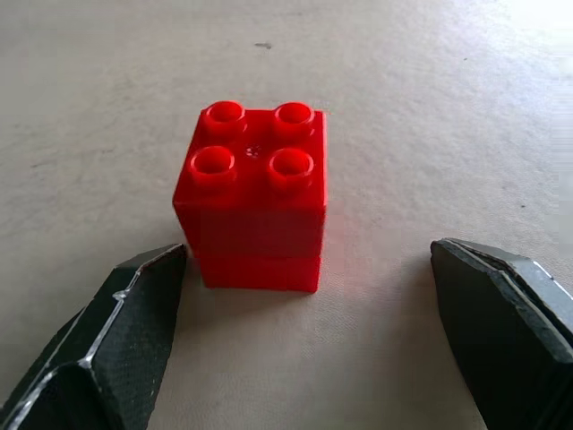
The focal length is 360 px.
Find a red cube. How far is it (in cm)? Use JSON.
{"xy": [255, 202], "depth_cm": 7.4}
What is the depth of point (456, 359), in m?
0.084
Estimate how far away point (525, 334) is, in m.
0.060
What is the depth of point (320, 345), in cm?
8.8
